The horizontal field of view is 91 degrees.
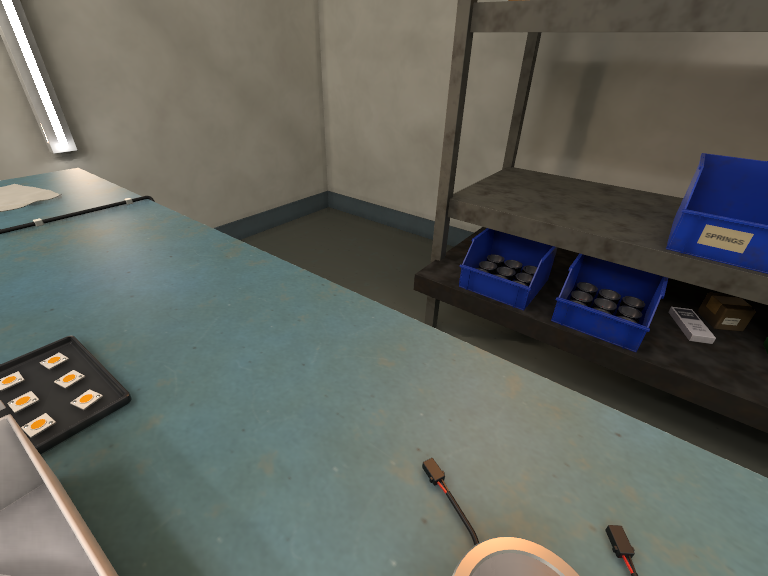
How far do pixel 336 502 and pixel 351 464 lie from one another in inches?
0.98

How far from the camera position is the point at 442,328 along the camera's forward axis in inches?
62.91

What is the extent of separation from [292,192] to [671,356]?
2180 millimetres

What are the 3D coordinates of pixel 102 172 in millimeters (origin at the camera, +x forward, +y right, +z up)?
(1624, -1206, 495)

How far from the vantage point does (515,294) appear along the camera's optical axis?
113.9cm

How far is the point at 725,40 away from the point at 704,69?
90mm

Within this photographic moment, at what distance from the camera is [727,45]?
1294 millimetres

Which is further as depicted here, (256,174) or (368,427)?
(256,174)

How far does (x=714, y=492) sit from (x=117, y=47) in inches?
83.31

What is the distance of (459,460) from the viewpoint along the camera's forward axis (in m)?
0.24

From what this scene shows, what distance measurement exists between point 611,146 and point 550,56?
462mm

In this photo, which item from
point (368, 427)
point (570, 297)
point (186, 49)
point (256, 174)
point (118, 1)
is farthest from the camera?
point (256, 174)

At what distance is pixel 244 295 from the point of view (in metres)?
0.40

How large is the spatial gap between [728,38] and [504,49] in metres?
0.79

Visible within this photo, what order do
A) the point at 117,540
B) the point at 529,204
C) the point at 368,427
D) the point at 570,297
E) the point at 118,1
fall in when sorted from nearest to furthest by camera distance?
the point at 117,540
the point at 368,427
the point at 570,297
the point at 529,204
the point at 118,1

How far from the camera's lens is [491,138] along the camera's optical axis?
1.90m

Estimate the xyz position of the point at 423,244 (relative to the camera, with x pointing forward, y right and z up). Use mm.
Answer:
(2296, 239, 263)

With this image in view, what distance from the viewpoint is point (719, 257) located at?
0.94 metres

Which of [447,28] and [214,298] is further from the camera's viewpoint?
[447,28]

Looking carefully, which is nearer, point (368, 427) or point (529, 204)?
point (368, 427)

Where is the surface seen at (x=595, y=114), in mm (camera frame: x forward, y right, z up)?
(1598, 891, 731)

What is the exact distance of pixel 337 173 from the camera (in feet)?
8.62

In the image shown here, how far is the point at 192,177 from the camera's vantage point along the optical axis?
1.94 meters
